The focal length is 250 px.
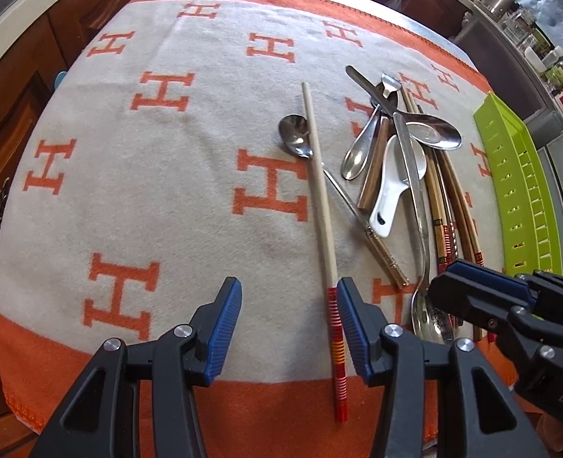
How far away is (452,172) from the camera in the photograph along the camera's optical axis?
194 millimetres

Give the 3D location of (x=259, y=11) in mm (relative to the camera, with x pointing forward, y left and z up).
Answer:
(213, 29, 255)

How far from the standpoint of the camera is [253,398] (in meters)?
0.12

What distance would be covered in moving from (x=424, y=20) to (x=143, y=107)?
1.21 meters

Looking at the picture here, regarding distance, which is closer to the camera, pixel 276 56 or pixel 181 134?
pixel 181 134

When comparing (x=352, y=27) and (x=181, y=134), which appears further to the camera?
(x=352, y=27)

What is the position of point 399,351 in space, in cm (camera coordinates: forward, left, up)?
(6.7, -3.7, -4.0)

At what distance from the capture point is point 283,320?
0.14 meters

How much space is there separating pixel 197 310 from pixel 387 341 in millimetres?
74

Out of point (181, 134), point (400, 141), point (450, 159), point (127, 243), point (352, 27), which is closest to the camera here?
point (127, 243)

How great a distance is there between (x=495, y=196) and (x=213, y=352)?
0.32 metres

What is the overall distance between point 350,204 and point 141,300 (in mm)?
141

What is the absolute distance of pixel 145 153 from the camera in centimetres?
14.3

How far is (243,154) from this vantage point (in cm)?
15.7

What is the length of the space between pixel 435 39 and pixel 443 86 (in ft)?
0.73

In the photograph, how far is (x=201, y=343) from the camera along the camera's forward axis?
0.251 ft

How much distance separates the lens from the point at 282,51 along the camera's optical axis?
0.20 meters

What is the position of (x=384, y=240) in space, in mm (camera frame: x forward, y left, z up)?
(162, -71, -9)

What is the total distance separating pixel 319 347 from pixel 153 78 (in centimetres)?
23.1

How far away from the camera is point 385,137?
0.17 meters

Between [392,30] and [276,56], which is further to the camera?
[392,30]

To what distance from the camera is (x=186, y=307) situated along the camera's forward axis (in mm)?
125

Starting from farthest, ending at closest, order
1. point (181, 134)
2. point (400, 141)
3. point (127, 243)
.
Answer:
1. point (400, 141)
2. point (181, 134)
3. point (127, 243)
